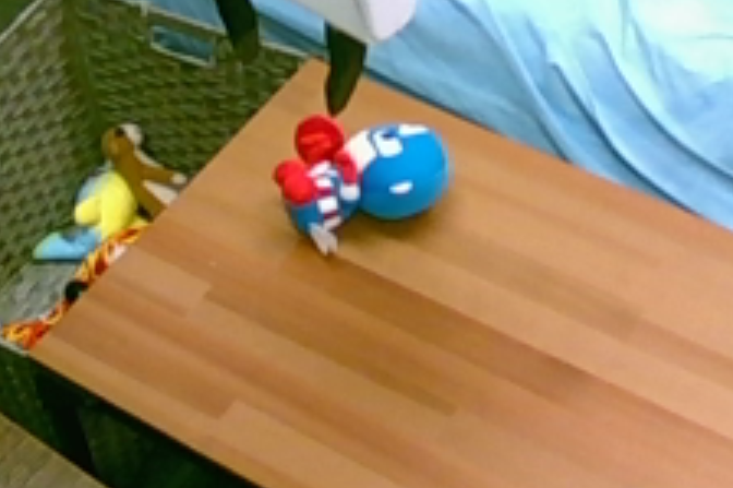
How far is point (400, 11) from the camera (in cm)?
80.4
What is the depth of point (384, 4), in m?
0.79
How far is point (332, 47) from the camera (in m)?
0.86
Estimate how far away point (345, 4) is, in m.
0.81
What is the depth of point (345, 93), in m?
0.90
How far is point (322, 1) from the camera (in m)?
0.82
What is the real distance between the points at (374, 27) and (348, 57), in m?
0.07
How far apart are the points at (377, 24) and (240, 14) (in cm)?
16.0
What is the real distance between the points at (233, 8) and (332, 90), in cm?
9.5
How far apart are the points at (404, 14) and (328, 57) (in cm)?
8.3
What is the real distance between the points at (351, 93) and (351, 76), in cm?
2.1
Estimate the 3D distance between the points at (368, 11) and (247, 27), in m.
0.17
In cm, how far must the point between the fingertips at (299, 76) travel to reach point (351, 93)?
4.9
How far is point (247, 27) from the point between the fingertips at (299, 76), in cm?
5.1
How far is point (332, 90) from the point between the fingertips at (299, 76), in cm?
5.2
